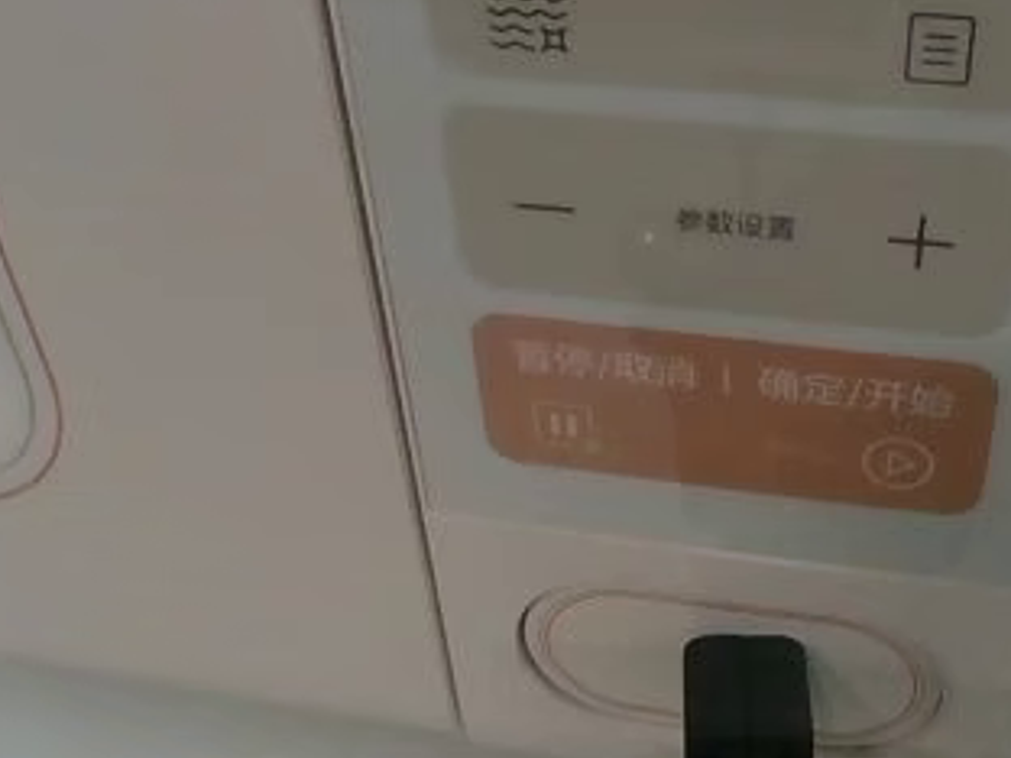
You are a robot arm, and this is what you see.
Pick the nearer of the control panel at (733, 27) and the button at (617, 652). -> The control panel is closer.
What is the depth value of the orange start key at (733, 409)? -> 14.5 centimeters from the camera.
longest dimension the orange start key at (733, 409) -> That's around 5.9 centimeters.
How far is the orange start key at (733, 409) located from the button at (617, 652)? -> Close to 4.9 centimeters.
